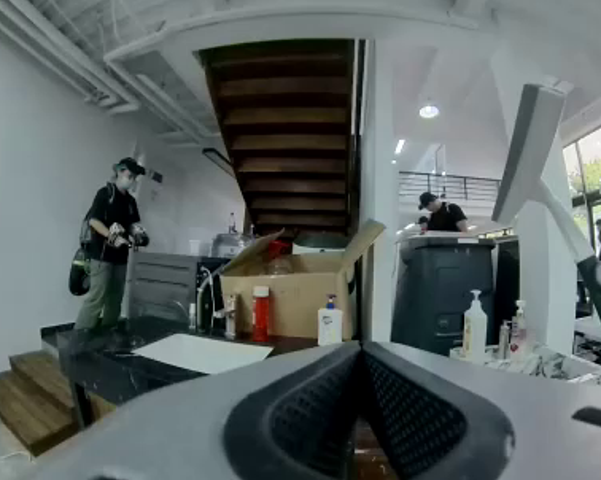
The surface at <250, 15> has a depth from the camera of 121.0 centimeters.
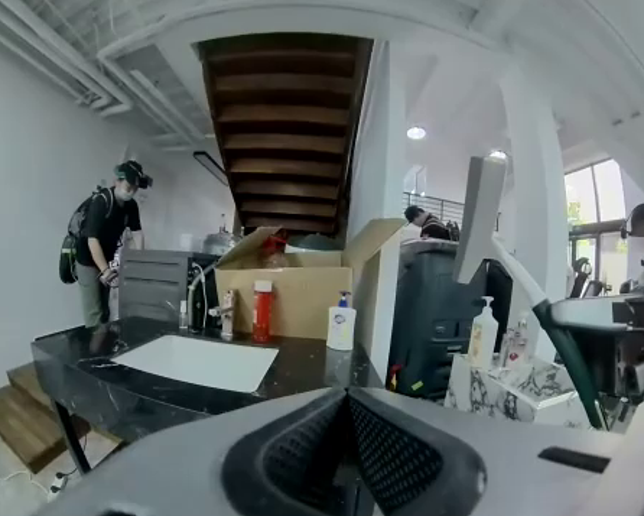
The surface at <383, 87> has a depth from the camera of 123.7 centimeters.
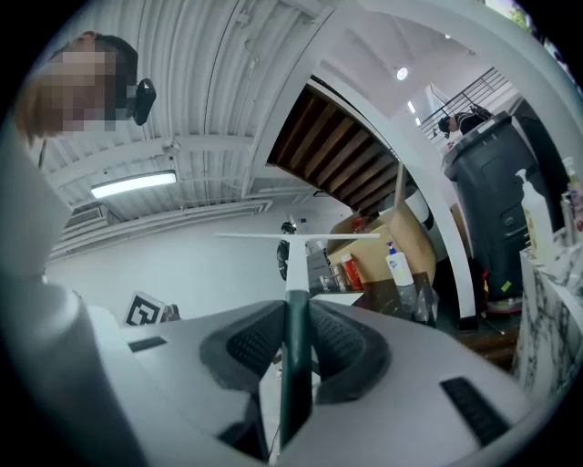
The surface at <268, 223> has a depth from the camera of 320.9 centimeters.
